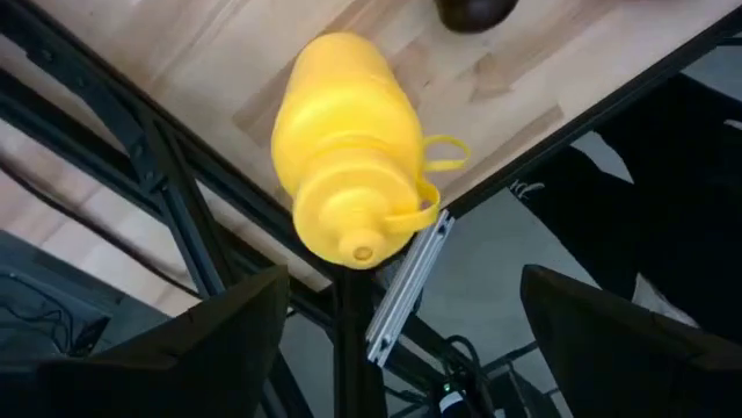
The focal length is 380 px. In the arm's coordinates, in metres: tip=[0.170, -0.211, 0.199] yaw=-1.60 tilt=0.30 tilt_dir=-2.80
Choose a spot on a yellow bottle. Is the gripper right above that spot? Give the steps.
Yellow bottle: at (349, 144)
Spot straight below the gripper: (394, 221)
Gap right in the picture ≈ -0.014 m
Gap up in the picture ≈ 0.018 m
Picture right, in the arm's axes = (cos(yaw), sin(yaw)) = (cos(-1.60), sin(-1.60)) = (-0.029, -1.000)
Picture up, in the arm's axes = (-sin(yaw), cos(yaw)) = (1.000, -0.029)
Move = gap right * picture right + gap up * picture up = -0.014 * (-0.029, -1.000) + 0.018 * (1.000, -0.029) = (0.018, 0.013) m
Goal = tip + move = (0.170, -0.211) + (0.018, 0.013) = (0.188, -0.198) m
Length of the move = sqrt(0.018^2 + 0.013^2) = 0.022 m
Lined up (within 0.02 m)? 0.022 >= 0.02, so no
